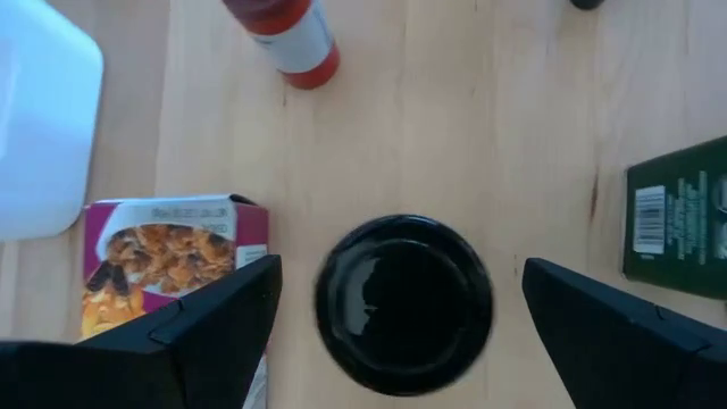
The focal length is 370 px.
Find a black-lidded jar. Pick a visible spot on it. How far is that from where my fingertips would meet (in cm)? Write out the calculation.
Where the fingertips would meet: pixel (400, 272), depth ≈ 11.0 cm
Black-lidded jar: pixel (403, 300), depth ≈ 8.8 cm
Forward = object depth − fingertip depth = 8.8 − 11.0 = -2.2 cm
Right of the fingertips ≈ -0.1 cm
Down from the fingertips ≈ 0.3 cm
Total distance = √(forward² + right² + down²) = √((-2.2)² + (-0.1)² + 0.3²) = 2.2 cm
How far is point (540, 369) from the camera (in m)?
0.181
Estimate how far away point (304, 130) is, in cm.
20.3
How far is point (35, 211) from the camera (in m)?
0.186
